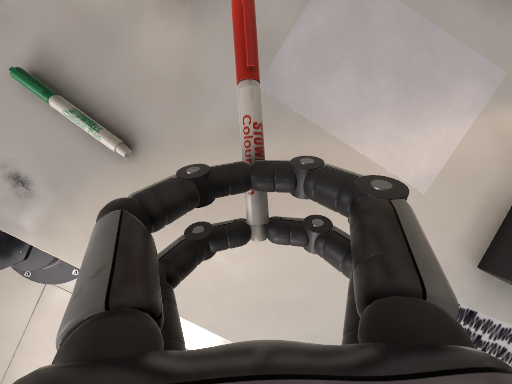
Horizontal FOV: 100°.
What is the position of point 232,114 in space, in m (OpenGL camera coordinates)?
(-0.025, 0.081, -0.227)

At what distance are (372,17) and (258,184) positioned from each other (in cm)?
24.0

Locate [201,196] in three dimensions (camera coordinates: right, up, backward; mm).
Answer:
(-25, -2, -100)

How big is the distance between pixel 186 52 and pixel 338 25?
0.16m

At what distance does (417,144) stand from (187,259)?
249 millimetres

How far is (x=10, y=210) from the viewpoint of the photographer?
9.28 inches

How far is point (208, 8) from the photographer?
8.75 inches

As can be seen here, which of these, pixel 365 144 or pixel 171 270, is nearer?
pixel 171 270

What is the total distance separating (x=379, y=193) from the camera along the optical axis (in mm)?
74

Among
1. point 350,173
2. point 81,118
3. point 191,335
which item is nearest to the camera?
point 350,173

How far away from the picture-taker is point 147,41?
0.23 metres

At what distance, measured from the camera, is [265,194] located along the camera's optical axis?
0.12 meters

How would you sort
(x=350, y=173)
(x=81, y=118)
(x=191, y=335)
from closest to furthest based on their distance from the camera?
1. (x=350, y=173)
2. (x=81, y=118)
3. (x=191, y=335)

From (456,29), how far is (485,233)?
0.21m

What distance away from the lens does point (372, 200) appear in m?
0.07

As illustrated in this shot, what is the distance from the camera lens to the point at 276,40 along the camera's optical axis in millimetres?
223

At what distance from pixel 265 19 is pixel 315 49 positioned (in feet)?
0.20

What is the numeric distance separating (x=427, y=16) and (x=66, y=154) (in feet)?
1.32

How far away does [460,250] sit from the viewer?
23.1 cm

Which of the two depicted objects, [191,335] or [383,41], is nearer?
[383,41]

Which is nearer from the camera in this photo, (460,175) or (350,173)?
(350,173)

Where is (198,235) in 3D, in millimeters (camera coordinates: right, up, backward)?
(-31, -24, -117)

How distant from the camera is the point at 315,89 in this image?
0.23m
